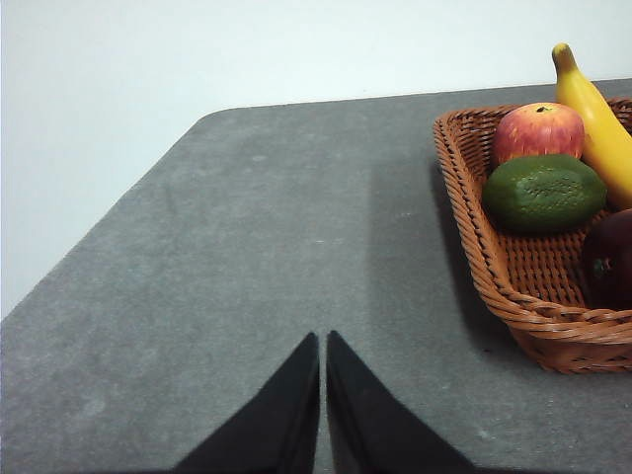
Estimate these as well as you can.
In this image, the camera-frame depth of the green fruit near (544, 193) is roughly three hundred twenty-eight millimetres.
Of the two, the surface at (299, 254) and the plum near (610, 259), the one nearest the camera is the plum near (610, 259).
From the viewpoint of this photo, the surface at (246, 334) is three hundred twenty millimetres away.
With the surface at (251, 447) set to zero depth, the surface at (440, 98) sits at six hundred sixty-one millimetres.
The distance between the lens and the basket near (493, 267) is two hundred fifty-six millimetres.
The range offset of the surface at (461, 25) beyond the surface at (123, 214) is one hundred eighty-nine millimetres.
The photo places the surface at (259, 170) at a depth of five hundred sixty-nine millimetres.
